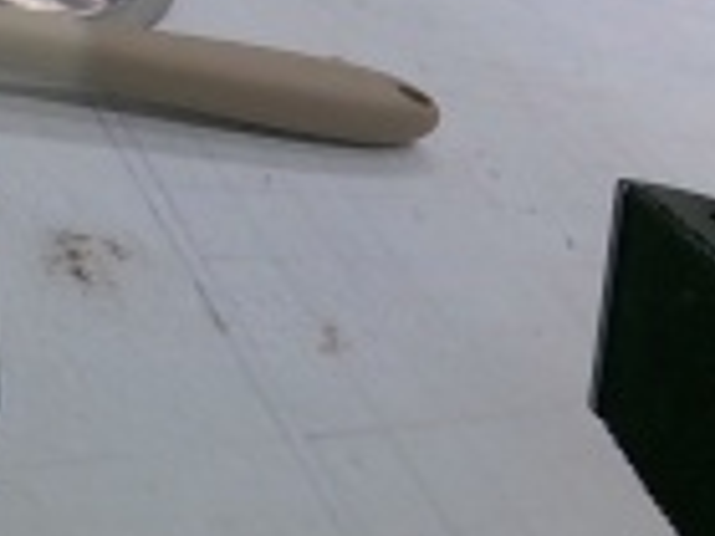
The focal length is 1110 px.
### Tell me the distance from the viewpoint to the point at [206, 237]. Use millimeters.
240

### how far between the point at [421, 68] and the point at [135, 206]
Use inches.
6.7

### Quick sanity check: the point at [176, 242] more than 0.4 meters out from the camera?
no

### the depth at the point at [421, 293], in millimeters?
270

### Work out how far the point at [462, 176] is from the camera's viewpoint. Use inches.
13.0

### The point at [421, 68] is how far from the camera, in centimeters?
38.1

